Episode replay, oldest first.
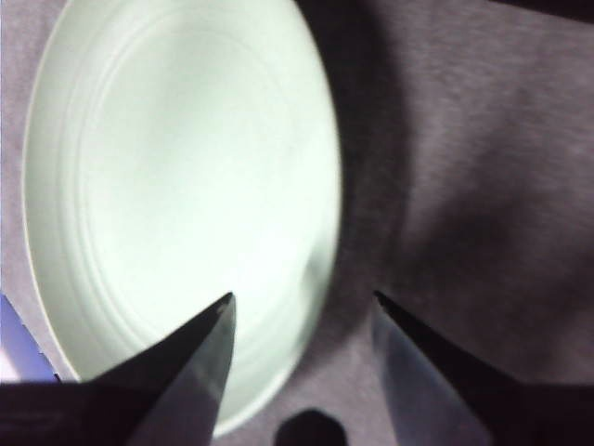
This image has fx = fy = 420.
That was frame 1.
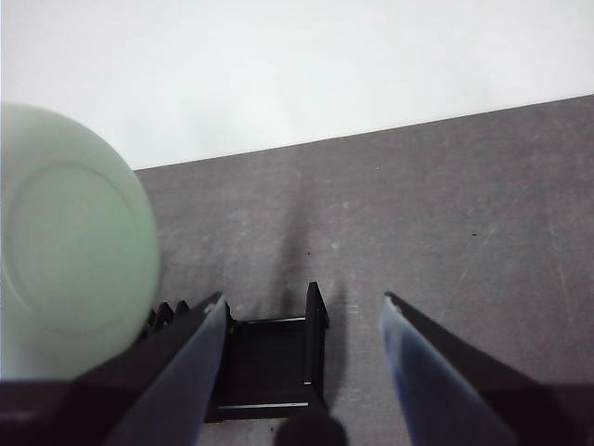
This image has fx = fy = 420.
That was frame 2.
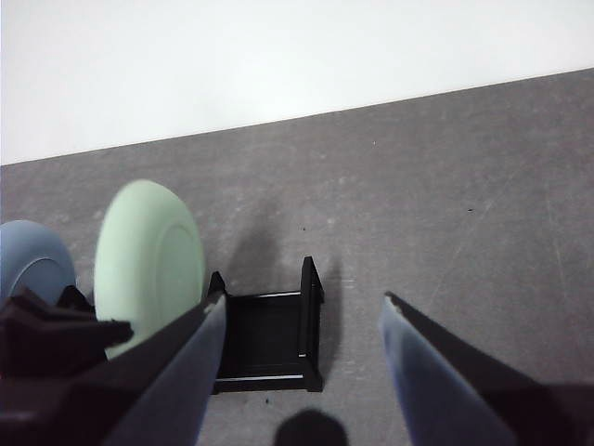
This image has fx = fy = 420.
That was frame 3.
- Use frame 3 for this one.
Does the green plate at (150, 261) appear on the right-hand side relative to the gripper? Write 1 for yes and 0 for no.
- 0
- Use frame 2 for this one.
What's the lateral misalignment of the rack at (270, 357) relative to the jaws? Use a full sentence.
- To be in line with the rack at (270, 357), the fingertips should slide 39 mm to the left.
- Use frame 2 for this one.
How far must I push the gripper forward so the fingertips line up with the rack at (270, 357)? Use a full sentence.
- The approach-axis offset between the TCP and the rack at (270, 357) is 288 mm.
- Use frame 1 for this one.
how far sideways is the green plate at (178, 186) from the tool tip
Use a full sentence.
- Laterally, the green plate at (178, 186) lies away from the gripper tips by 59 mm to the left.
